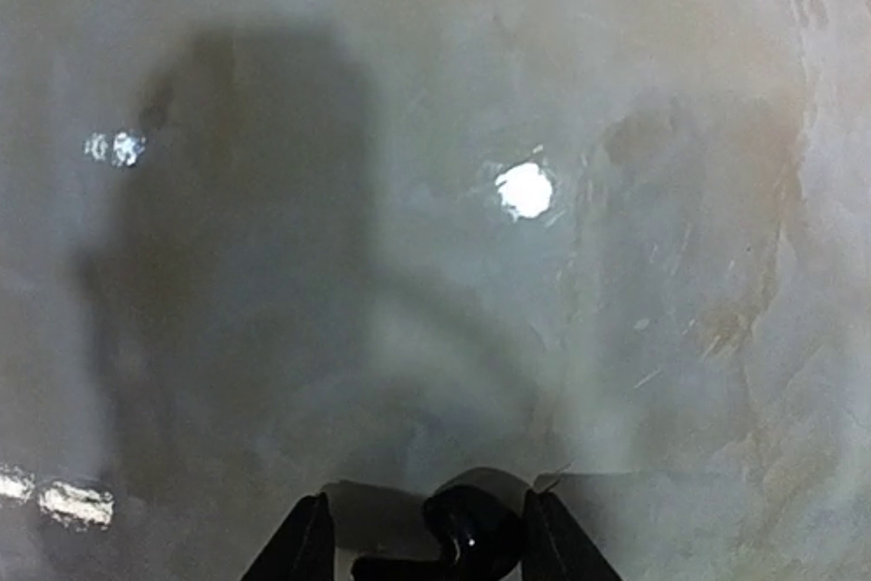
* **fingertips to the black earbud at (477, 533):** 0.9 cm
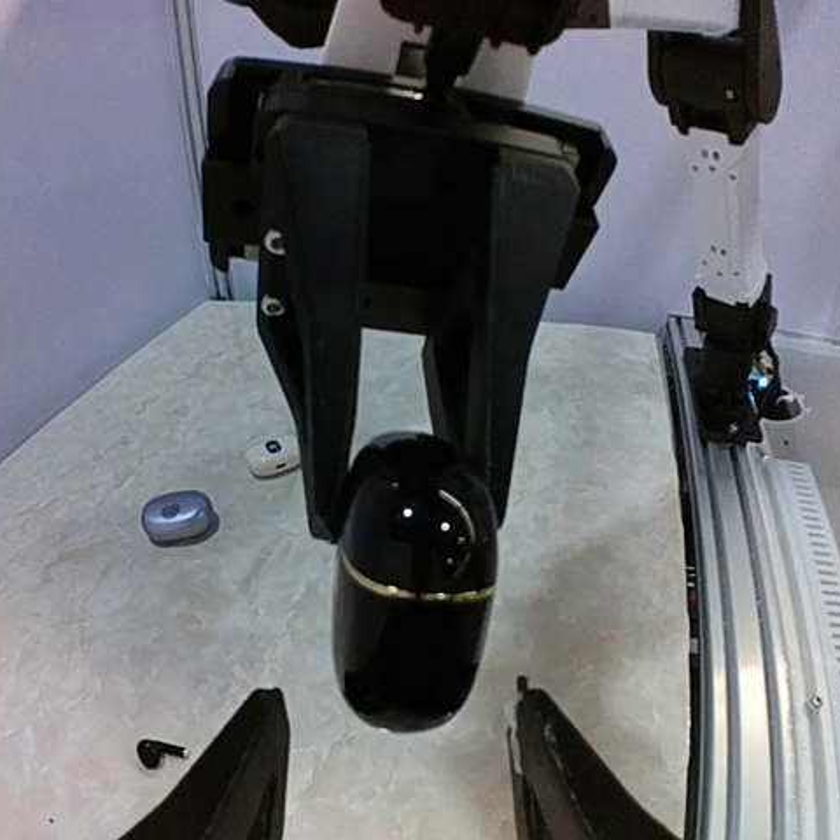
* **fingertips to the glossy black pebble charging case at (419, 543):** 3.9 cm
